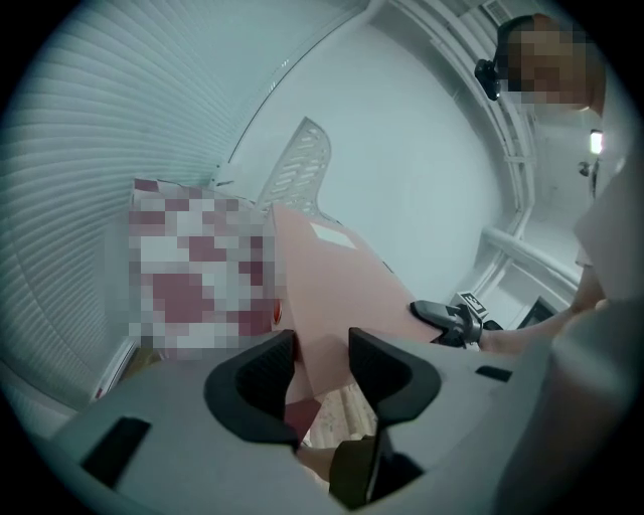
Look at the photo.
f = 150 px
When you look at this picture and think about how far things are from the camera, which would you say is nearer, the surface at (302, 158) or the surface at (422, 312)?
surface at (422, 312)
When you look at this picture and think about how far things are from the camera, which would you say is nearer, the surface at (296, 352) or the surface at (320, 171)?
surface at (296, 352)
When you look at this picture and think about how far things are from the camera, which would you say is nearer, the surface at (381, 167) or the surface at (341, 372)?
surface at (341, 372)
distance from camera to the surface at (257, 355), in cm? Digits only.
6.6
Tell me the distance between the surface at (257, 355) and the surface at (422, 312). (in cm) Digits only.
20.5
